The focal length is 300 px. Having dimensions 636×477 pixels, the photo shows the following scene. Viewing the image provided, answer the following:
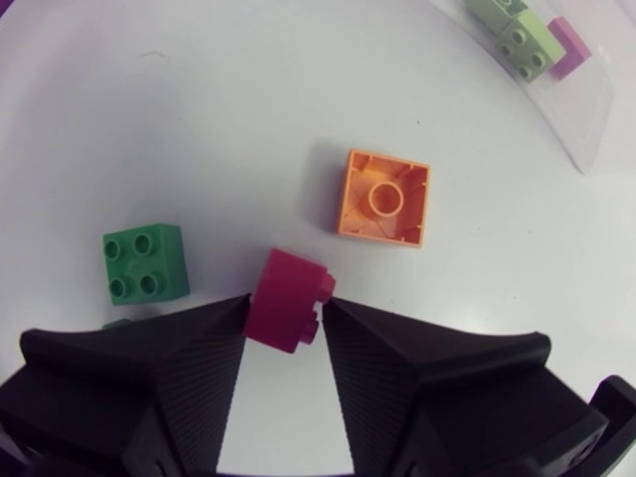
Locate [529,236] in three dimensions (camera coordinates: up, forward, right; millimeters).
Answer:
(-1, 131, 112)

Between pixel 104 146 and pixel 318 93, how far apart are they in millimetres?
116

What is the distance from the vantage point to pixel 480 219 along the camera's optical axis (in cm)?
13.0

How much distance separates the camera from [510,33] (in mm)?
110

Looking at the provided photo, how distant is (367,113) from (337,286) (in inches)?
3.13

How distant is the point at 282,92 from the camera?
12.9cm

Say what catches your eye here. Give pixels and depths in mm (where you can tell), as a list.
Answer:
- container (582, 122)
- crimson brick (288, 302): 98 mm

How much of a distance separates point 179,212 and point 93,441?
112 millimetres

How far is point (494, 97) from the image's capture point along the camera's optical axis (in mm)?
133

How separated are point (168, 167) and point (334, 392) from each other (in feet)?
0.43

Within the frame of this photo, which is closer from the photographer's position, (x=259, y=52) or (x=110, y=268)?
(x=110, y=268)

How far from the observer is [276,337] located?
0.10 metres

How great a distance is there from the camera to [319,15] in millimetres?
131

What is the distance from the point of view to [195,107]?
0.13 m

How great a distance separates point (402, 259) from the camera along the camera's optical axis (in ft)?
0.42

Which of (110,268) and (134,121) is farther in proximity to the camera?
(134,121)

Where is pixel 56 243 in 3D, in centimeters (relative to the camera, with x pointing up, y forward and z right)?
(-0.5, 12.3, -14.7)
